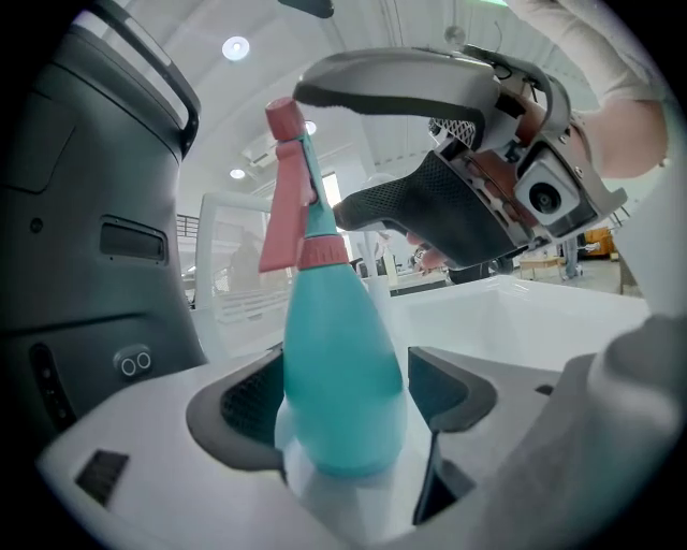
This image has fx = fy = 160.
The surface at (x=249, y=146): less than 600 cm from camera?
Options: No | Yes
=> Yes
Which is nearer to us in this shot, the surface at (x=417, y=229) or the surface at (x=258, y=350)?
Options: the surface at (x=417, y=229) | the surface at (x=258, y=350)
=> the surface at (x=417, y=229)
Estimate depth: the surface at (x=403, y=162).
Options: 161 cm | 268 cm
=> 268 cm
Find the distance between the surface at (x=377, y=387) and the camera.
Options: 8 cm | 4 cm
=> 8 cm
